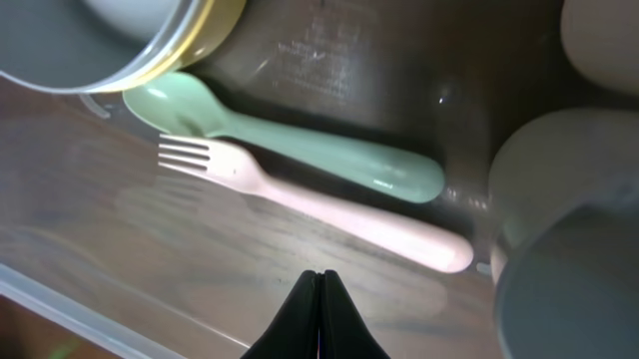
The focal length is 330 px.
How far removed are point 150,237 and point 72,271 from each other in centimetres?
8.0

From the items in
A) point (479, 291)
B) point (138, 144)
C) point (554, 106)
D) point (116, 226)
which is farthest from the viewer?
point (116, 226)

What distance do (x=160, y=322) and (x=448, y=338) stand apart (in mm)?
186

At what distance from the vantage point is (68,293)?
0.237m

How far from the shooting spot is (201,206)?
7.46 inches

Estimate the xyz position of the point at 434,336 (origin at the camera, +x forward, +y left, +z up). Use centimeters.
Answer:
(17.5, -6.4, -8.6)

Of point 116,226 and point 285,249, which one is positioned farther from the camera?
point 116,226

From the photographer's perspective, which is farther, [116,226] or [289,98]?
[116,226]

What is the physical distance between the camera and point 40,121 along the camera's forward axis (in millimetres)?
202

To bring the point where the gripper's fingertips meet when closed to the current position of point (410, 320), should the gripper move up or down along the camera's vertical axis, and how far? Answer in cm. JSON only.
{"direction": "down", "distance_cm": 4.3}

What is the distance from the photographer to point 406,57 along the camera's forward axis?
0.469 feet

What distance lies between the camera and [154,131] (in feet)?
0.603

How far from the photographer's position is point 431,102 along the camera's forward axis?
0.145 m

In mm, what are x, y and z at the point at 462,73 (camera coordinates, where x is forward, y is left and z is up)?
(139, -63, 45)

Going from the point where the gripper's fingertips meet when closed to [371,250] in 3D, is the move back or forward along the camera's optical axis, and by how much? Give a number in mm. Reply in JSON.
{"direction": "forward", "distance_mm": 76}

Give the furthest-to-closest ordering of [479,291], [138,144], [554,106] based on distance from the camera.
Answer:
[138,144], [479,291], [554,106]

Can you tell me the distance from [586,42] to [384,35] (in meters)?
0.077

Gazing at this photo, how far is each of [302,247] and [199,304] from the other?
86 millimetres

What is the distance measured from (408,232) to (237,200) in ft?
0.309

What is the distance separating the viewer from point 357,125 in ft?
0.510

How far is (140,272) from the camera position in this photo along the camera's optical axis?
215mm

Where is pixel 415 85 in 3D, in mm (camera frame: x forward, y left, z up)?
(145, -44, 42)

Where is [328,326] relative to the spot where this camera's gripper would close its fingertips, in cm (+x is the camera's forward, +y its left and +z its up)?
(-2.9, -0.3, 0.4)

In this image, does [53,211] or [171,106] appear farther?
[53,211]

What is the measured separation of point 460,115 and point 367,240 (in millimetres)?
76

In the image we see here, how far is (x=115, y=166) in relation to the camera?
19.7 cm

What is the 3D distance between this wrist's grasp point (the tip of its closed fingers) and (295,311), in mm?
24
